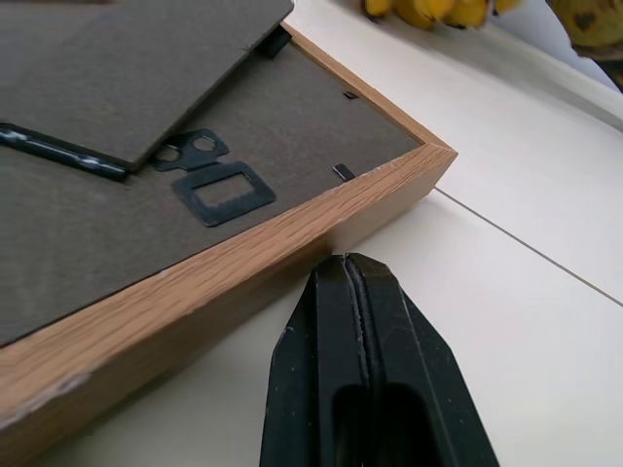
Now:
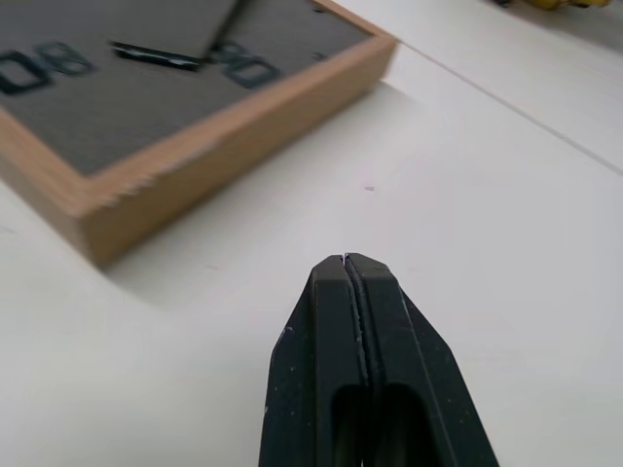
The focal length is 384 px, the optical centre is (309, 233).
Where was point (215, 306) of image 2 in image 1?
out of view
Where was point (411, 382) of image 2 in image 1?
on the gripper
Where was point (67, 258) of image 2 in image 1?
out of view
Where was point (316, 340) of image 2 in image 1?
on the gripper
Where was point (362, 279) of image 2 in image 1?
on the gripper
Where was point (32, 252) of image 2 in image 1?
out of view
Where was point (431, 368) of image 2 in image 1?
on the gripper
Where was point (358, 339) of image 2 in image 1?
on the gripper
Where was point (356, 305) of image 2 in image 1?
on the gripper
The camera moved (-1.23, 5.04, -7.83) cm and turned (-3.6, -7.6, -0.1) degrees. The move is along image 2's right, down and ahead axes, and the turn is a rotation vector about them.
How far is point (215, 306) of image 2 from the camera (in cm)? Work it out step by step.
Match in image 1: out of view, so can't triangulate
Depth by eye ~ 11.6 cm
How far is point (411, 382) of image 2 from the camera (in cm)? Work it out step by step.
Match in image 1: it moves with the camera, so can't triangulate
Depth by eye ~ 5.7 cm
